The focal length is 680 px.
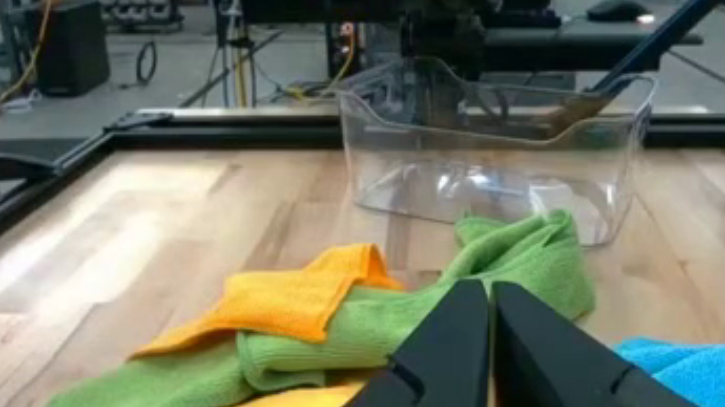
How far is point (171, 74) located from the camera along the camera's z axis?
3364mm

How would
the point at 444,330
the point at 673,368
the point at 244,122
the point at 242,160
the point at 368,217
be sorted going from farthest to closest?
the point at 244,122
the point at 242,160
the point at 368,217
the point at 673,368
the point at 444,330

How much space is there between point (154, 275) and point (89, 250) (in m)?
0.056

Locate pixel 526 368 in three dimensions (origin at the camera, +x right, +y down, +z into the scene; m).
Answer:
(0.019, 0.019, 0.078)

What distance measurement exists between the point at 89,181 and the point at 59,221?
0.182ft

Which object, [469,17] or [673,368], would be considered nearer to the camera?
[673,368]

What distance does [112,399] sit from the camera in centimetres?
29.8

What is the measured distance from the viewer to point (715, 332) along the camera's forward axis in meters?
0.318

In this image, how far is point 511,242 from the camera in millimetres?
361

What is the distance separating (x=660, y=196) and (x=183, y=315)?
307 millimetres

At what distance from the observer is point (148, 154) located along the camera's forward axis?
54.6 cm

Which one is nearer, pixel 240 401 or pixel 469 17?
pixel 240 401

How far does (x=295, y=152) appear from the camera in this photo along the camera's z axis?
53.2 cm

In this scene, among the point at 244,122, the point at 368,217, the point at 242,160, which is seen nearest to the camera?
the point at 368,217

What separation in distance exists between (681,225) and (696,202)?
0.036m

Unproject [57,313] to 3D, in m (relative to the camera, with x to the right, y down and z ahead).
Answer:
(-0.157, 0.057, 0.369)

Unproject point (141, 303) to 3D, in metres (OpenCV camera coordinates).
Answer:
(-0.115, 0.052, 0.371)

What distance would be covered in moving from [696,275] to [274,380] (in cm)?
23.3

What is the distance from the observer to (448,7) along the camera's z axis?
408 mm

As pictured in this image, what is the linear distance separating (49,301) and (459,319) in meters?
0.343

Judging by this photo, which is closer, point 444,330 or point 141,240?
point 444,330

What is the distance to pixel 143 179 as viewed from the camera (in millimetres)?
504

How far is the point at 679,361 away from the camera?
0.250m
